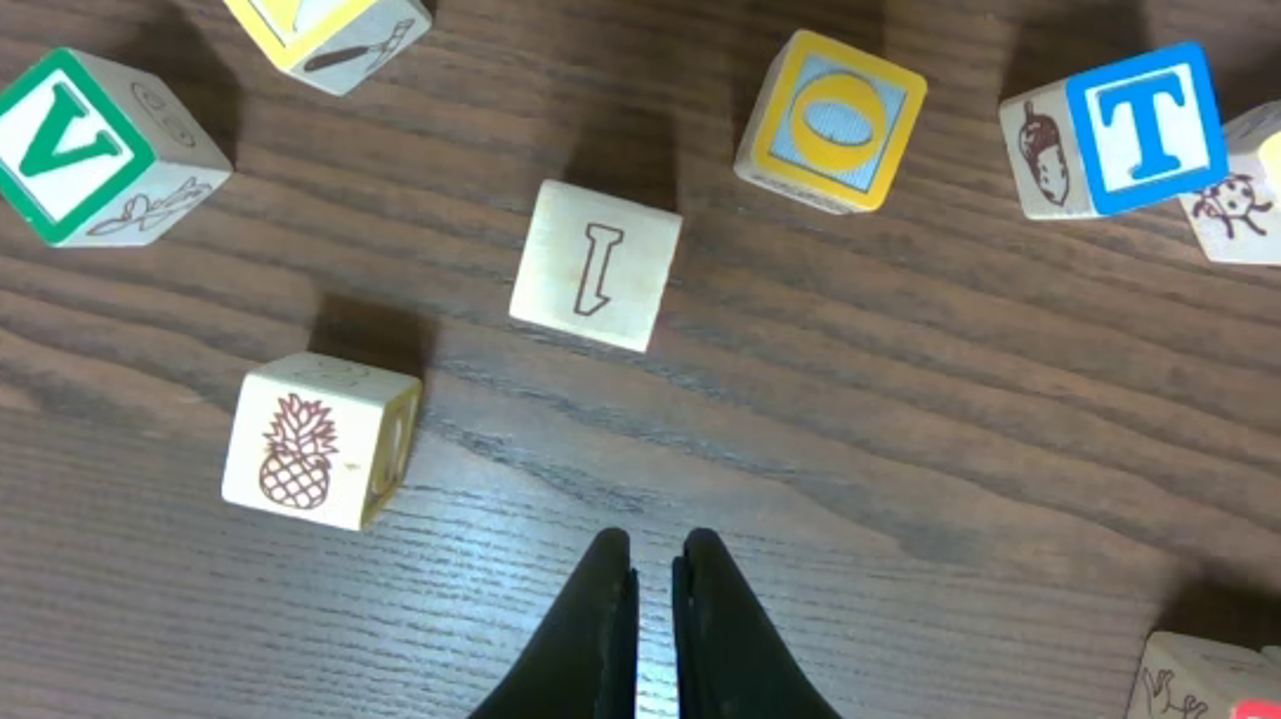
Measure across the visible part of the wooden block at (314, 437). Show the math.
Physical span ~ 3.9 cm
Opposite edges: (234, 419), (406, 459)
Span in the image = sqrt((406 - 234)**2 + (459 - 419)**2) = 177 px
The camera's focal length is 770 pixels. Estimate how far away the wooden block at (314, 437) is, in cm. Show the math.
Distance from the camera = focal length * physical span / span in the image = 770 * 3.9 / 177 = 17.0 cm
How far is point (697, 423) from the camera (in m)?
0.193
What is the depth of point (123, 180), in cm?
15.6
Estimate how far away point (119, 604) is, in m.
0.195
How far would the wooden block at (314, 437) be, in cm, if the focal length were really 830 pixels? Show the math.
Distance from the camera = focal length * physical span / span in the image = 830 * 3.9 / 177 = 18.3 cm
